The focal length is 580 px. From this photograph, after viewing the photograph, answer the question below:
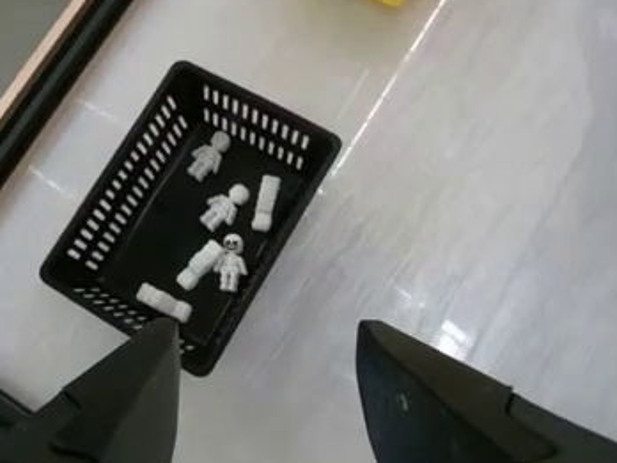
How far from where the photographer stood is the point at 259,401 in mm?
347

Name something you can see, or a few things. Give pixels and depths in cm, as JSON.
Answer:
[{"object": "black slatted plastic basket", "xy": [110, 213], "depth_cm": 33.8}]

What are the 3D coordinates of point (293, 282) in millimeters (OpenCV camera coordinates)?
(-11, 33, 367)

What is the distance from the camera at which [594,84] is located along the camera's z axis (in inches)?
16.17

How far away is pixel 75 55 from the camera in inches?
15.12

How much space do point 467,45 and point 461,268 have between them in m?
0.156

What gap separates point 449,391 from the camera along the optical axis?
0.259 feet

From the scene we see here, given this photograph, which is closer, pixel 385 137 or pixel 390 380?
pixel 390 380

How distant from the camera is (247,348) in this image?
13.96 inches

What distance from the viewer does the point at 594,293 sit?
1.233 ft

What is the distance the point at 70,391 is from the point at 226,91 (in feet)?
0.957

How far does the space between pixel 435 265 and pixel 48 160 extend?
0.875 feet

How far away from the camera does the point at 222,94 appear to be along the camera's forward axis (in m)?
0.346

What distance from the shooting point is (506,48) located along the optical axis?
1.361 feet

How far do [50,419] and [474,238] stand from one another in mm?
344

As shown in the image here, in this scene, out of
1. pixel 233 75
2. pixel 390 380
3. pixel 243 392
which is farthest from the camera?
pixel 233 75

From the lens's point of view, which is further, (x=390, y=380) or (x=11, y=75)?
(x=11, y=75)

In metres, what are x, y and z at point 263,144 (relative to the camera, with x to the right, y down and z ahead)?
(-0.030, -0.056, 0.371)
